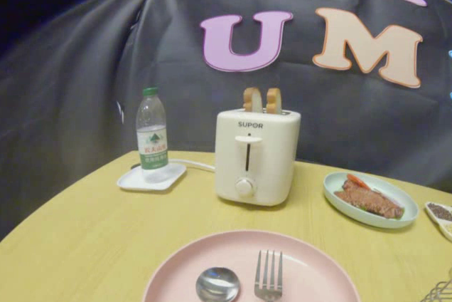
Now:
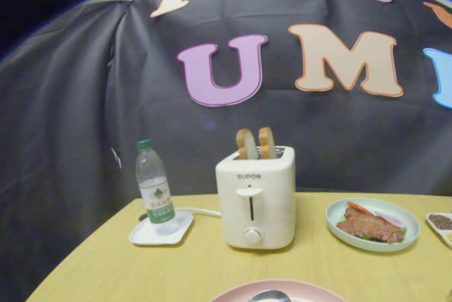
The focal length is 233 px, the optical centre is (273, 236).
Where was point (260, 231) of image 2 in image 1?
[253, 183]
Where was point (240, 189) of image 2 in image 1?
[239, 136]
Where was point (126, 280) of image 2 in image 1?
[104, 224]
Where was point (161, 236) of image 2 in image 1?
[150, 183]
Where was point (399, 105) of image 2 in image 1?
[414, 96]
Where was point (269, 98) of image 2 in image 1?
[284, 70]
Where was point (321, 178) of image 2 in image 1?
[324, 154]
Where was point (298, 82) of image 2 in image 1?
[316, 58]
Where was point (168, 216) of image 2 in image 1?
[160, 163]
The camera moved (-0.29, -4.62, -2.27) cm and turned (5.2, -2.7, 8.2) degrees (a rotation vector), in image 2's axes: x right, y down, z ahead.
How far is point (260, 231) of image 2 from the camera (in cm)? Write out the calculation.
In image 1: (253, 183)
Lens distortion: too large to triangulate
Depth by eye ≈ 39.0 cm
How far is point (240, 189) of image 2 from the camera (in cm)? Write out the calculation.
In image 1: (239, 136)
Lens distortion: too large to triangulate
Depth by eye ≈ 34.7 cm
